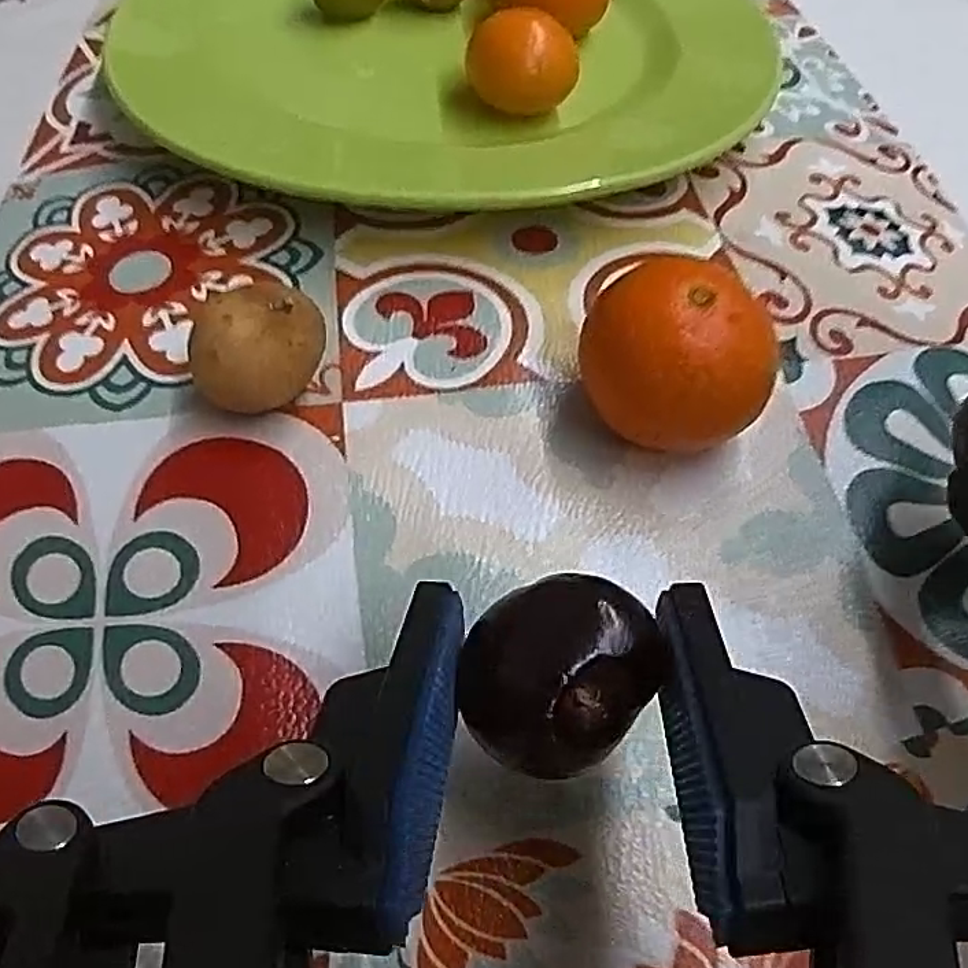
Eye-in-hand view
Input: Hey, how wide's the large orange? I need it in inches.
Output: 1.6
Input: For a 0.4 inches opening, is the dark plum narrow enough?
Output: no
Input: For this photo, is the green plate or the small brown round fruit closer to the camera?
Output: small brown round fruit
Input: what depth is the large orange at
I need it in inches.
Output: 6.0
Input: Who's closer to the camera, the dark plum or the patterned runner?
Output: dark plum
